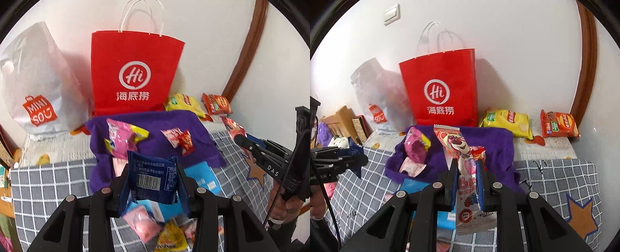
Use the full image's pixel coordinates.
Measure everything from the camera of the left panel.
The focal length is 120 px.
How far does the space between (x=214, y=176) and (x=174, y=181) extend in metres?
0.21

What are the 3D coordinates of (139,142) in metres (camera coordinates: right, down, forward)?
(-0.042, 0.044, 0.338)

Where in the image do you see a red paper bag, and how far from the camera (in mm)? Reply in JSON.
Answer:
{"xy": [133, 72], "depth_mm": 297}

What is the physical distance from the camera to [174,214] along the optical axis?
177 mm

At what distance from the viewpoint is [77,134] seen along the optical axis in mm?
316

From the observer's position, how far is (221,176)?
1.030 feet

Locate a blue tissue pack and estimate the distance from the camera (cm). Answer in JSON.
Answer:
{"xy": [203, 178], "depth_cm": 23.6}

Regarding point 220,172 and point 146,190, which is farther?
point 220,172

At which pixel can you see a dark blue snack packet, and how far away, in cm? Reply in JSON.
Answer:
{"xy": [152, 179], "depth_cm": 9.5}

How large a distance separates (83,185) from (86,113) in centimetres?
21.1

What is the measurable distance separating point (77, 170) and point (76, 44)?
352 millimetres

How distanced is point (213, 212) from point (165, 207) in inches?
6.54

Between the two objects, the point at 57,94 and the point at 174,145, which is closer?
the point at 57,94

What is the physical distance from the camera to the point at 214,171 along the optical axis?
32.3 cm

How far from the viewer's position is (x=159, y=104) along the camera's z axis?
0.40 meters

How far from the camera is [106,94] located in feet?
1.04

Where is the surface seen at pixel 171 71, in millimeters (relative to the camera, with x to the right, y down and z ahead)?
(46, -153, 322)

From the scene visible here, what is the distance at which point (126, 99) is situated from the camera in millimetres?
350

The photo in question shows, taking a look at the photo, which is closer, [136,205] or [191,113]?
[136,205]

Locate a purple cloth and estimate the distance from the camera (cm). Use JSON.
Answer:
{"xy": [155, 124], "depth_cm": 39.9}

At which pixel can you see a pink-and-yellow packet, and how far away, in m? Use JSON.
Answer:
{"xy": [121, 138], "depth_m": 0.260}

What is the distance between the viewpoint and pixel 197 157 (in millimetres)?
339

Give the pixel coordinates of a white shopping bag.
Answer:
(34,91)
